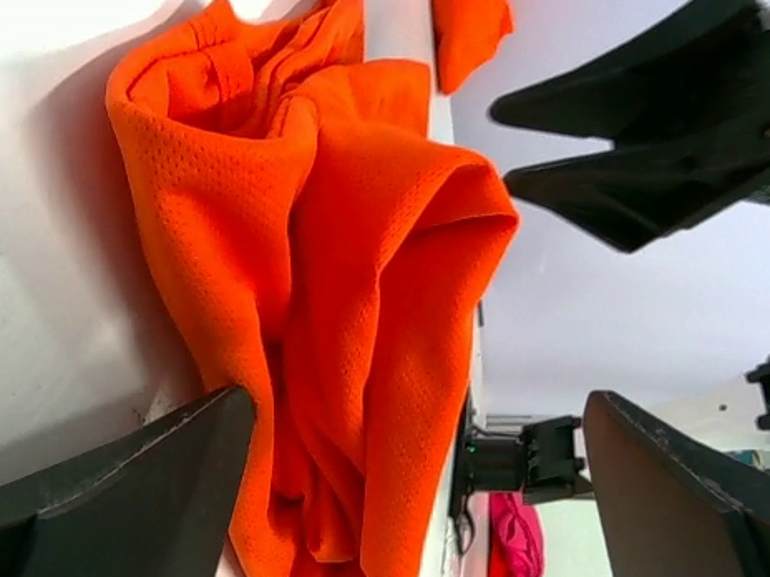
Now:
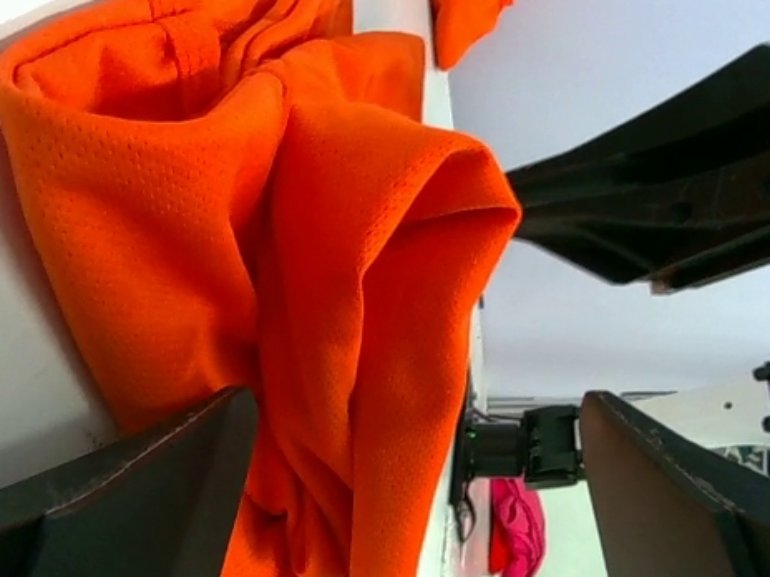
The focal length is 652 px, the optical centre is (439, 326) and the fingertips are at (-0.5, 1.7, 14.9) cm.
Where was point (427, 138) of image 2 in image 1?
[436, 153]
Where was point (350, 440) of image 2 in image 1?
[364, 427]
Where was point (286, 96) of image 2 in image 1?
[318, 116]
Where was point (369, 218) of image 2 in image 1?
[385, 222]
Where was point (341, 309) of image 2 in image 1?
[359, 304]
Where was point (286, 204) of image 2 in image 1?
[307, 210]
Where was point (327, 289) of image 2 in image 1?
[348, 286]
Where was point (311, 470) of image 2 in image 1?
[326, 456]
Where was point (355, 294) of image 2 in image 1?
[373, 291]
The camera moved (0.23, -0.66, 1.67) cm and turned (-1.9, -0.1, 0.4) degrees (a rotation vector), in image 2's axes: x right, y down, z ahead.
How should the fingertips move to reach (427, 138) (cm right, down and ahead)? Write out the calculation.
In image 1: (436, 153)
Lens distortion: small, but there's too little parallax to triangulate reliably
Depth ≈ 13.7 cm
Right of the camera = (x − centre x) × depth / focal length = (427 − 439) × 13.7 / 652 = -0.3 cm
Down from the camera = (y − centre y) × depth / focal length = (138 − 326) × 13.7 / 652 = -4.0 cm
Offset = (right, down, depth) − fingertips = (-0.3, -4.0, 13.7) − (-0.5, 1.7, 14.9) = (0.2, -5.7, -1.2) cm
Between the fingers? no
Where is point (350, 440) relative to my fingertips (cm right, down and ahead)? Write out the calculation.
In image 1: (364, 427)
Lens distortion: small
Corrected for the turn = (364, 427) rotated by (1.9, 0.1, -0.4) degrees = (366, 405)
Shift in y = 405 − 440 = -35 px
Pixels from centre = 405 − 326 = 79 px
Depth = (focal length × move down − pixels from centre × move ahead) / shift = (652 × (-0.66) − 79 × 1.67) / (-35) = (-430.32 − 131.93) / (-35) = -562.25 / (-35) = 16.1 cm
Right of the camera = (x − centre x) × depth / focal length = (350 − 439) × 16.1 / 652 = -2.2 cm
Down from the camera = (y − centre y) × depth / focal length = (440 − 326) × 16.1 / 652 = 2.8 cm
Offset = (right, down, depth) − fingertips = (-2.2, 2.8, 16.1) − (-0.5, 1.7, 14.9) = (-1.7, 1.1, 1.2) cm
Between the fingers? maybe
